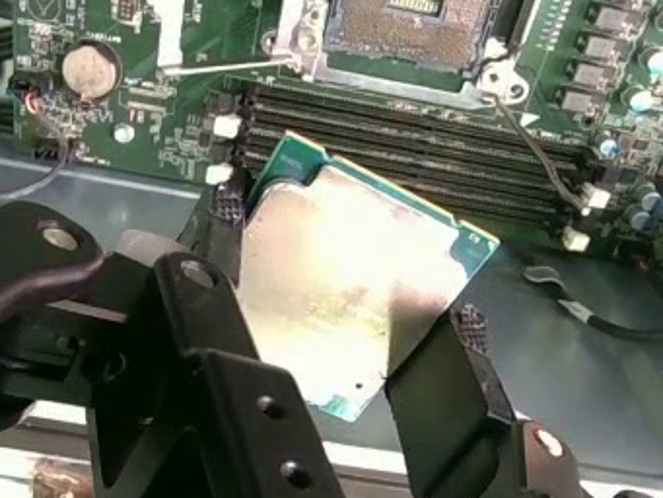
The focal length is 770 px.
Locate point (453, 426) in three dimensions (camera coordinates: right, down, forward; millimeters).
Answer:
(22, 32, 136)

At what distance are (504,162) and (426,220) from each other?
0.179m

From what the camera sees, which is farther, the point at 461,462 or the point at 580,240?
the point at 580,240

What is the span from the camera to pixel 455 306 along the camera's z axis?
0.513ft

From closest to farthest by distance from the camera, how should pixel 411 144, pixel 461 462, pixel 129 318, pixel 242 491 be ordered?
pixel 242 491 → pixel 129 318 → pixel 461 462 → pixel 411 144

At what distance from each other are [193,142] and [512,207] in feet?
0.439

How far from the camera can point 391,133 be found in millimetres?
309

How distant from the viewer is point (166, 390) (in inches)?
3.85

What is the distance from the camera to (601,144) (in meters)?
0.310

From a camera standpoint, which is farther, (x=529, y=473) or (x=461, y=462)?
(x=461, y=462)

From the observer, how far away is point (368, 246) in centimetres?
14.5

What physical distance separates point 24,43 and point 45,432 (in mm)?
164

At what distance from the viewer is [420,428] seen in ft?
0.478

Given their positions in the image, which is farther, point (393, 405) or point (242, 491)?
point (393, 405)

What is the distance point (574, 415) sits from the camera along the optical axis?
25.3 cm

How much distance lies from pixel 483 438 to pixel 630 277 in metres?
0.229

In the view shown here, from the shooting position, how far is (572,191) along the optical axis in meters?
0.317

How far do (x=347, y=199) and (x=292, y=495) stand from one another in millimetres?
76

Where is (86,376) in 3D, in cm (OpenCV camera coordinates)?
(-3.5, 1.8, 10.8)

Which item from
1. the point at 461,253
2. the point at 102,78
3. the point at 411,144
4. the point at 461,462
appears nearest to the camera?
the point at 461,462

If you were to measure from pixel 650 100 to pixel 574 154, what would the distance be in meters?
0.033

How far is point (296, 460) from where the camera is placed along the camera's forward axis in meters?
0.081

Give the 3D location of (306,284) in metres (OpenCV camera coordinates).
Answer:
(-0.005, 0.007, 0.147)
